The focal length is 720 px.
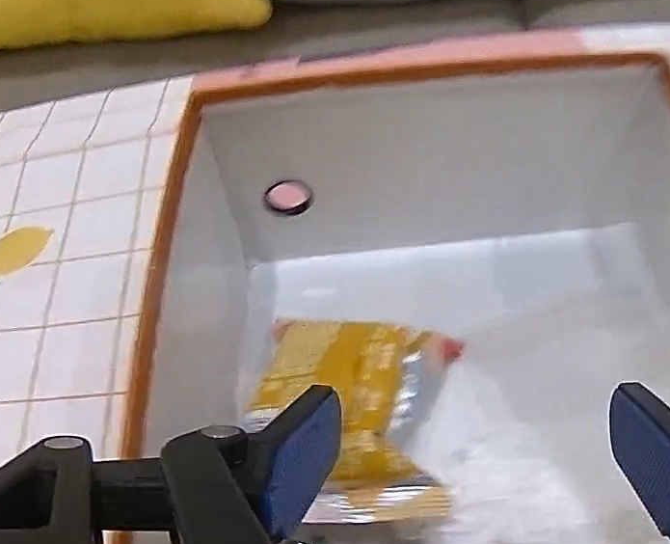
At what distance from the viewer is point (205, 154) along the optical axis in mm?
311

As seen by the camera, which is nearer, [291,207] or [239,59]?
[291,207]

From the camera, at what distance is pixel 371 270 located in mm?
370

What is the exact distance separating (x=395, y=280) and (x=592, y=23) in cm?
32.5

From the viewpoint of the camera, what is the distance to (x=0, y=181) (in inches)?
18.50

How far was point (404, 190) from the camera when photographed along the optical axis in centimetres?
34.5

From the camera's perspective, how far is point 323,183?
341 millimetres

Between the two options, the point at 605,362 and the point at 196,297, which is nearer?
the point at 196,297

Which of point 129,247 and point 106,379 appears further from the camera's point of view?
point 129,247

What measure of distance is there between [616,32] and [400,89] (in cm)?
28.1

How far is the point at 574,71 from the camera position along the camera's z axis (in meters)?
0.29

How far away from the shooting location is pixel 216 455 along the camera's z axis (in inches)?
3.87

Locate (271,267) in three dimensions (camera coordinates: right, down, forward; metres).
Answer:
(-0.034, -0.002, 0.381)

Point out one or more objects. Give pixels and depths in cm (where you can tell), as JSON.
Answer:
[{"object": "clear plastic bag", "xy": [530, 453]}, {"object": "yellow snack packet", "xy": [347, 376]}, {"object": "orange-rimmed white box", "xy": [164, 260], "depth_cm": 24.7}]

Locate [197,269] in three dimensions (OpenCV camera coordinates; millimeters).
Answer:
(-56, -1, 287)

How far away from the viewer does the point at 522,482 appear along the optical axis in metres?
0.29

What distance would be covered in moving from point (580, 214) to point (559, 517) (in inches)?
6.33

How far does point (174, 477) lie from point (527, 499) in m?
0.23
